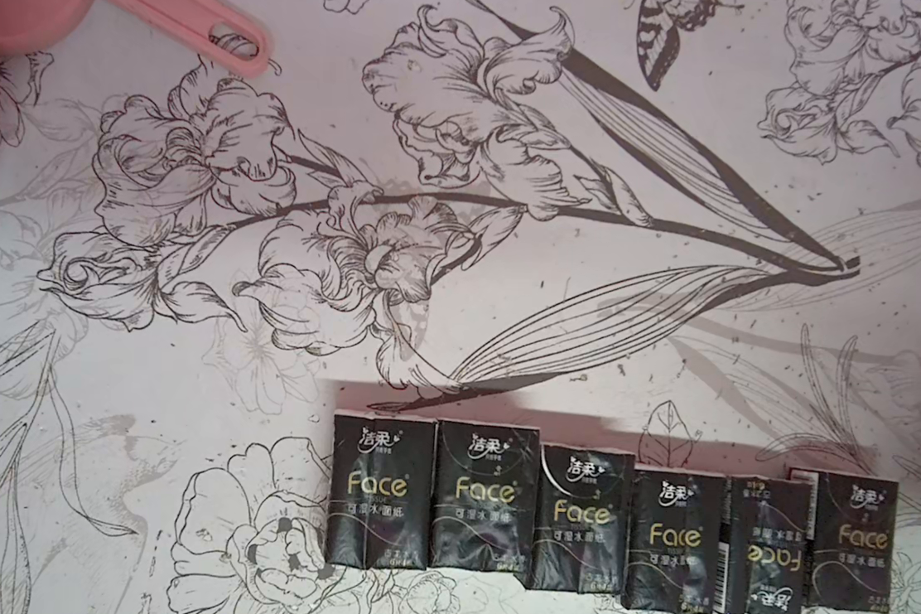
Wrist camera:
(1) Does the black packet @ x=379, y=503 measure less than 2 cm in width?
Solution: No.
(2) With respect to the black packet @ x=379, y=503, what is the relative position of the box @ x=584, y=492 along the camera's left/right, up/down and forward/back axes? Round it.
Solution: 9 cm to the right, 0 cm up, 1 cm forward.
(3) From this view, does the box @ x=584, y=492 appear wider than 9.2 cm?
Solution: No.
